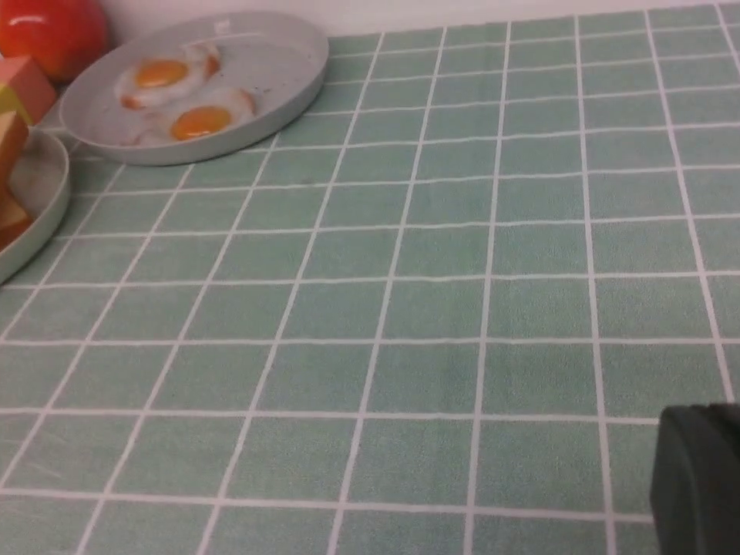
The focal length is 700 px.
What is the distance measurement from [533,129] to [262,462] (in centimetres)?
25.3

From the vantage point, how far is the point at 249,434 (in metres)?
0.292

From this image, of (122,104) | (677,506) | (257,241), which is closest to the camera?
(677,506)

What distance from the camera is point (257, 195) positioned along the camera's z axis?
0.418 metres

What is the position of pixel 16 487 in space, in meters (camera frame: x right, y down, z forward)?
(-0.143, 0.085, 0.296)

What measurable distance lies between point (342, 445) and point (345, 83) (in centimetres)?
30.2

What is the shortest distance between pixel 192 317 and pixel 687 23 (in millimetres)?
383

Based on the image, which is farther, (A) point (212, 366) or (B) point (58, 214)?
(B) point (58, 214)

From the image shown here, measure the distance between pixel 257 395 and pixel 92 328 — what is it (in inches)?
4.15

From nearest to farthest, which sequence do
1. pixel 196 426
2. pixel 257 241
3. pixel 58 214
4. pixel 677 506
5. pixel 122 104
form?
pixel 677 506
pixel 196 426
pixel 257 241
pixel 58 214
pixel 122 104

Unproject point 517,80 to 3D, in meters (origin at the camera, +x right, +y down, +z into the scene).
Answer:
(0.098, -0.131, 0.460)

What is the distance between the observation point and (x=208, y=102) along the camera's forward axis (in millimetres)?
494

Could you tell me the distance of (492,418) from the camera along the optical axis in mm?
273

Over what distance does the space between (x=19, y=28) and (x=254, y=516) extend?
0.438m

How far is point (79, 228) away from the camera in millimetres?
427

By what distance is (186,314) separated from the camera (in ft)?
1.160

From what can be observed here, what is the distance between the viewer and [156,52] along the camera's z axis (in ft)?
1.871

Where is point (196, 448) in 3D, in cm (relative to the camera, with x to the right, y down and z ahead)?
(-7.1, 7.0, 29.2)

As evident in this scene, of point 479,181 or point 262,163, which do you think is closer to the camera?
point 479,181

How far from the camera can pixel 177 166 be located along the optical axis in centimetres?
45.9

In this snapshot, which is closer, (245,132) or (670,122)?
(670,122)

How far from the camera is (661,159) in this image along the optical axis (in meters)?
0.371

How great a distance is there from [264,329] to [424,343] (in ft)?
0.257
